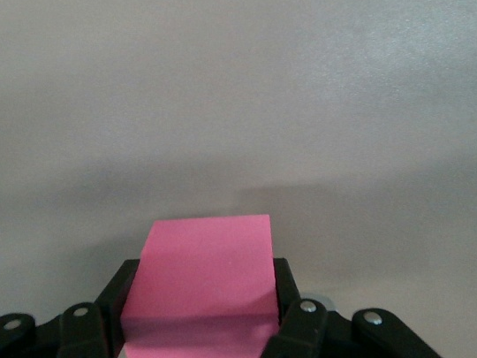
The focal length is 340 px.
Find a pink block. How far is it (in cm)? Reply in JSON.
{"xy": [201, 300], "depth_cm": 12.9}
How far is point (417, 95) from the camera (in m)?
0.22
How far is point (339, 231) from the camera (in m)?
0.24
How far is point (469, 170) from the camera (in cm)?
22.4
